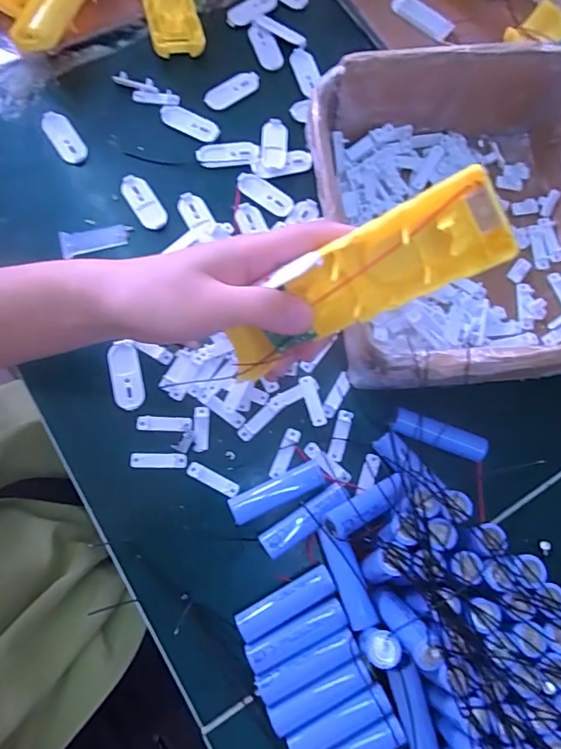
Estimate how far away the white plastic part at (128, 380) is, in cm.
35.8
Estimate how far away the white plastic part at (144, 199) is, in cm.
39.6
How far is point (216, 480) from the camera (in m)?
0.341
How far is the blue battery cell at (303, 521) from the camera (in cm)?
32.9
